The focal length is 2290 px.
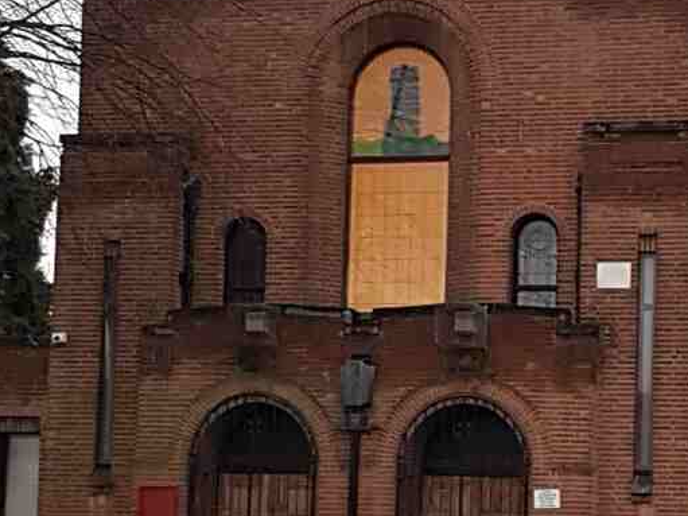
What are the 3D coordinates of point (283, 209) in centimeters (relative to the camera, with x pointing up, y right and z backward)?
(68, -85, -3251)

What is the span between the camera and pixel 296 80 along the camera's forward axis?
32.6 m

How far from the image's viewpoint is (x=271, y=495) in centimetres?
3127

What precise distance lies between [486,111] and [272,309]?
411 cm

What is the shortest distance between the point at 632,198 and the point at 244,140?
5.87 m

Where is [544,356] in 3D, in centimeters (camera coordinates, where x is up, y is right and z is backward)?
(-129, 263, -2997)

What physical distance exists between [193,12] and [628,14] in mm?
6310

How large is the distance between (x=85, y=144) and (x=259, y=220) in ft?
8.76

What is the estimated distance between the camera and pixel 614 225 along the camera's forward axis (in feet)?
99.3

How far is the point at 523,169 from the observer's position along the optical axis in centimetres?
3150

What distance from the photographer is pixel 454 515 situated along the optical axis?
30449 mm

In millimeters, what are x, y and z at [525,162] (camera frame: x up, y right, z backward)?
(1317, 2501, -31504)

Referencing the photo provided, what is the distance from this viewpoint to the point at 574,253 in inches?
1222

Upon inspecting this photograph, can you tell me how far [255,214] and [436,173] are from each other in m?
2.65

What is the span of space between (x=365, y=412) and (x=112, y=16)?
6698 mm

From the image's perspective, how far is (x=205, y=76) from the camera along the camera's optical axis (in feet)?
108

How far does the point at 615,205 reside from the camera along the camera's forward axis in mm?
30297

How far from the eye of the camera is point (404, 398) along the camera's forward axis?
30324 millimetres
